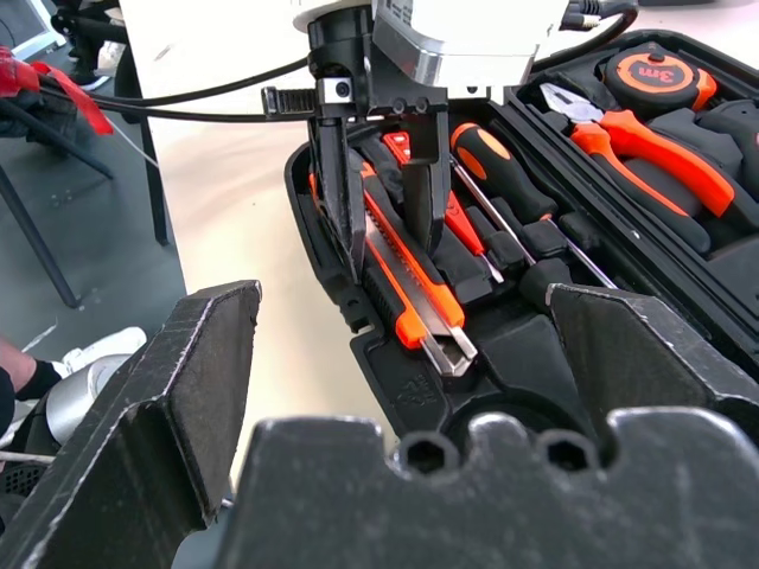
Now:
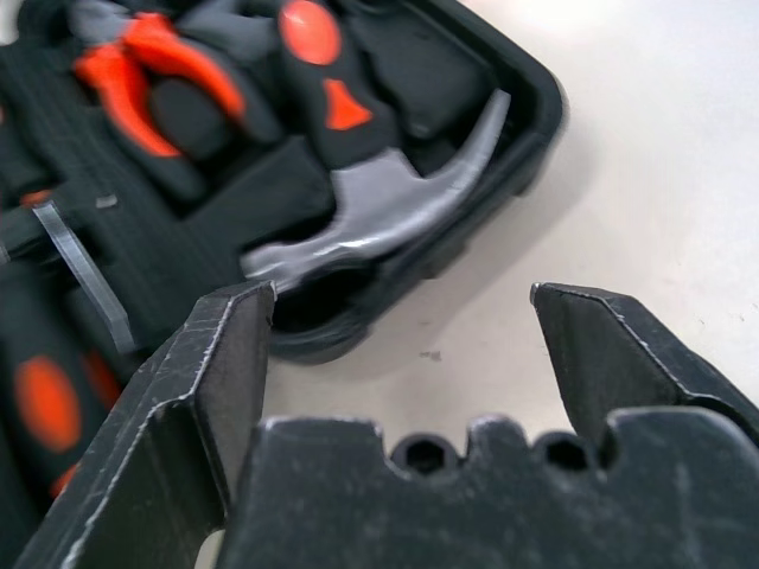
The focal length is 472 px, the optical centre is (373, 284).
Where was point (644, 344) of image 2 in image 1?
on the gripper
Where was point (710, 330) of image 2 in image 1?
out of view
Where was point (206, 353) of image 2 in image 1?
on the gripper
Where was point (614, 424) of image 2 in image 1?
on the gripper
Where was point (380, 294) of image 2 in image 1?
hidden
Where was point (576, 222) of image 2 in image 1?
out of view
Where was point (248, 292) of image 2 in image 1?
on the gripper
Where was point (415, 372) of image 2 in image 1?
hidden
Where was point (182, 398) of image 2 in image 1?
on the gripper
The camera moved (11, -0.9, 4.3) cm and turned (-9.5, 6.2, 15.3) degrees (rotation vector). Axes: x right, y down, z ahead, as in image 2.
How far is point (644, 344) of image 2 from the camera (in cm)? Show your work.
In image 1: it moves with the camera, so can't triangulate
Estimated depth ≈ 6.7 cm
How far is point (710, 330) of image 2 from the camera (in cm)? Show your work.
In image 1: out of view, so can't triangulate
Estimated depth ≈ 15.3 cm
